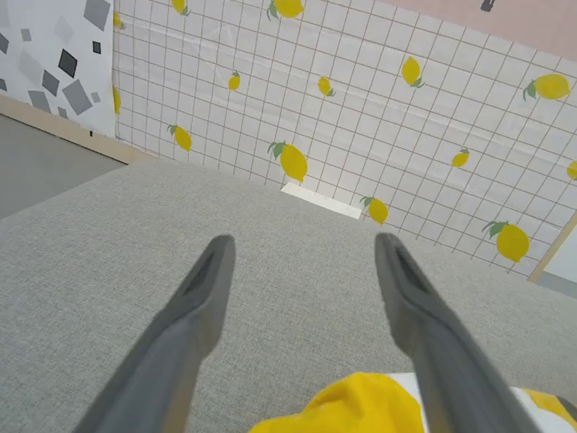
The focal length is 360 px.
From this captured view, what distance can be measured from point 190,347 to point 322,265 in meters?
0.260

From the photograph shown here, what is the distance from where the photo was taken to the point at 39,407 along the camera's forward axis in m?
0.181

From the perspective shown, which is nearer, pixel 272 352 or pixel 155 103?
pixel 272 352

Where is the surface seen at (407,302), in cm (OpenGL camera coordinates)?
(2.7, -1.9, -8.0)

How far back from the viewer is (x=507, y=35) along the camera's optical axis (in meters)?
0.702

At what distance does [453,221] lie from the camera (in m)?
0.894

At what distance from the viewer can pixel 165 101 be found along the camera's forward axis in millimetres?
1001

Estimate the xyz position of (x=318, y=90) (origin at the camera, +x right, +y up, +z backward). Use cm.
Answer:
(7.3, 30.5, -86.0)

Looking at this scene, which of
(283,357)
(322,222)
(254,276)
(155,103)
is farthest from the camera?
(155,103)

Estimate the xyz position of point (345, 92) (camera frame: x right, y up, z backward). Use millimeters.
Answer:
(136, 296, -844)

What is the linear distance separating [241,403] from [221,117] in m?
0.869

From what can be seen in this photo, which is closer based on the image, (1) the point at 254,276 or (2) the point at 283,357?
(2) the point at 283,357

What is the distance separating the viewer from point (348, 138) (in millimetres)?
887

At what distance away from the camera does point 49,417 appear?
17.9cm

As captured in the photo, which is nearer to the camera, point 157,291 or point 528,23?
point 157,291

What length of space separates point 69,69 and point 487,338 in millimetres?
1240

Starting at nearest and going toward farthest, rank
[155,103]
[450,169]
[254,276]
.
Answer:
1. [254,276]
2. [450,169]
3. [155,103]

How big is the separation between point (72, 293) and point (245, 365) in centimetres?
13.4

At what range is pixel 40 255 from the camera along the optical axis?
0.278 metres

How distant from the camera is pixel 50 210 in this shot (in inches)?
13.22

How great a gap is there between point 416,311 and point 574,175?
3.027 feet

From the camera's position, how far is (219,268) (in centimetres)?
9.4

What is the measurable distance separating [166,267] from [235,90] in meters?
0.734
